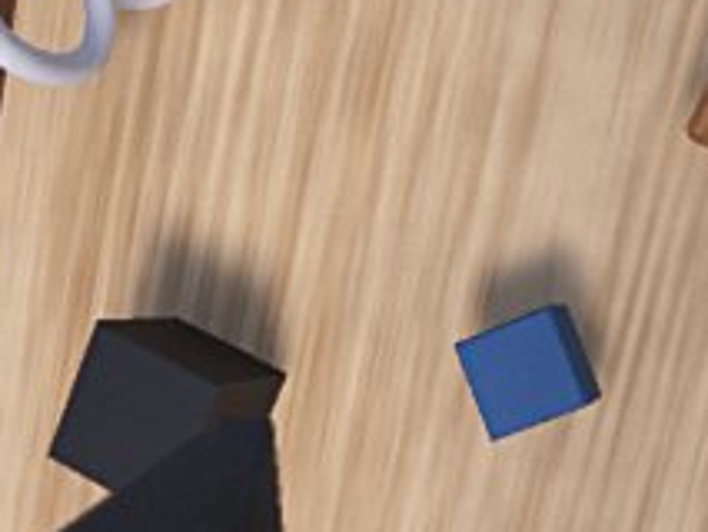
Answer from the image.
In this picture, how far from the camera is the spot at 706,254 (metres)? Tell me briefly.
Along the camera's viewing axis, the spot at 706,254 is 0.313 m out.
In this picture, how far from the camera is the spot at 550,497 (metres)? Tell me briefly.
Along the camera's viewing axis, the spot at 550,497 is 0.328 m out.
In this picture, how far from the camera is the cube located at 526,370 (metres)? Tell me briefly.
Along the camera's viewing axis, the cube located at 526,370 is 0.301 m out.
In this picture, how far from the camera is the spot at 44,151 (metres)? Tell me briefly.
Along the camera's viewing axis, the spot at 44,151 is 0.400 m out.
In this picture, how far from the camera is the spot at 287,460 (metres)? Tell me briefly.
Along the camera's viewing axis, the spot at 287,460 is 0.362 m out.
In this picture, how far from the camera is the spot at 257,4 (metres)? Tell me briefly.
Along the camera's viewing axis, the spot at 257,4 is 0.370 m out.
